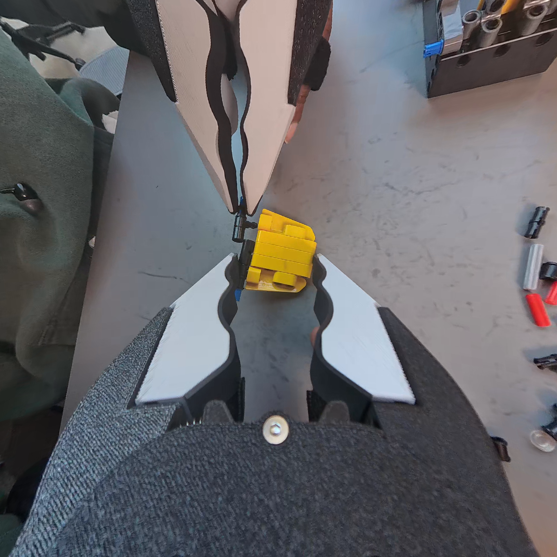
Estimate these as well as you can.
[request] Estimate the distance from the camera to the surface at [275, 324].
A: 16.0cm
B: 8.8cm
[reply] A
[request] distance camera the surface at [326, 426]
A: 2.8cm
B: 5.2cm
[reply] B
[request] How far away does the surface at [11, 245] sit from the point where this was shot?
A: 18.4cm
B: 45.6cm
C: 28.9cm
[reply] A
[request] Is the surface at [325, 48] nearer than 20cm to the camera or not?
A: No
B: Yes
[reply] B
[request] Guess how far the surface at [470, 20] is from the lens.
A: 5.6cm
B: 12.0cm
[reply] B
